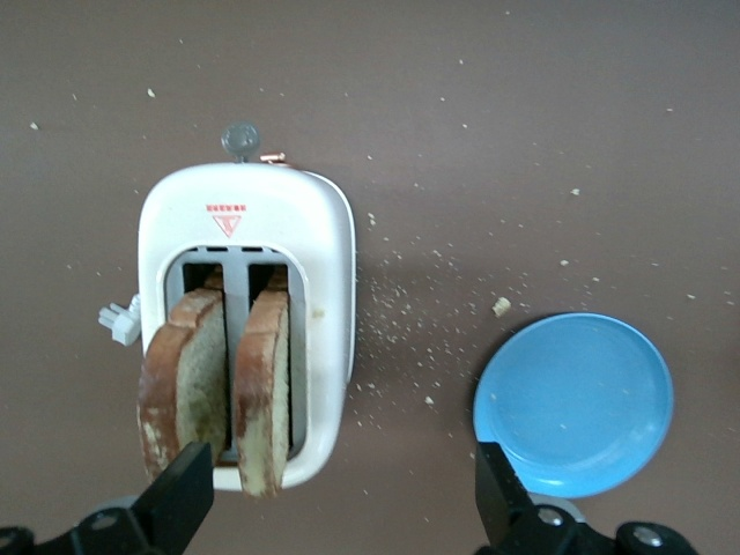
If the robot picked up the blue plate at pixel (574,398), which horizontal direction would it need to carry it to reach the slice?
left
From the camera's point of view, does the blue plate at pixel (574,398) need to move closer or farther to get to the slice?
closer
